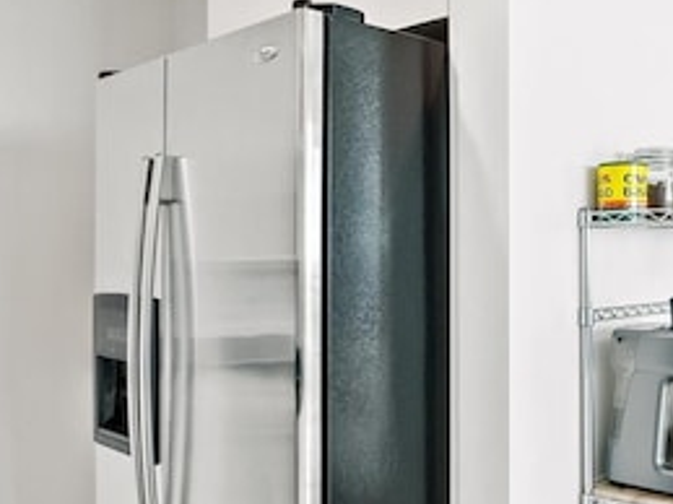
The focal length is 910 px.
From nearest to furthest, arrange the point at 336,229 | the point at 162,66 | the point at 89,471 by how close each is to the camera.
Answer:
the point at 336,229
the point at 162,66
the point at 89,471

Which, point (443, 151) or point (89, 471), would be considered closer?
point (443, 151)

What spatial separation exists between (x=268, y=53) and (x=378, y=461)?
2.85 feet

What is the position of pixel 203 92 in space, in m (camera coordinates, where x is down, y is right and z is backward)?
(-0.35, -0.28, -2.05)

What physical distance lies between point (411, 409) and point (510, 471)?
253 millimetres

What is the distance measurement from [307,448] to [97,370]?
2.74 ft

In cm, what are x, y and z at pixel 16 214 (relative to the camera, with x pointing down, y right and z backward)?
(-14, -115, -351)

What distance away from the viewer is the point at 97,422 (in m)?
2.43

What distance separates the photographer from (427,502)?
2.01 m

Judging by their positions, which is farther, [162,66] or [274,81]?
[162,66]

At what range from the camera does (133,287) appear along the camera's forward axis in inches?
84.6

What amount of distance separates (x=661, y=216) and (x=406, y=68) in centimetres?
66

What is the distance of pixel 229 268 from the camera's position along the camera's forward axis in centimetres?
195

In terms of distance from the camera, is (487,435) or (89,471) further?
(89,471)

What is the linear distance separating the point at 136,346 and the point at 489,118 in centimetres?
93

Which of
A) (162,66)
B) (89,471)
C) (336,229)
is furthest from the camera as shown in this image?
(89,471)

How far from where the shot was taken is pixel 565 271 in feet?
6.59

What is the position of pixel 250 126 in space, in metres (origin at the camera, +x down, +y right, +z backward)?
(-0.26, -0.17, -1.91)

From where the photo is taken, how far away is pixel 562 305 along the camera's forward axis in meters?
2.00

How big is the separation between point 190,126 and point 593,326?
1.02m

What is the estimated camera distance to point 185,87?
2.11 meters

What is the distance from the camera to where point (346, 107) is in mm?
1856

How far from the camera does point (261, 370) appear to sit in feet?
6.15
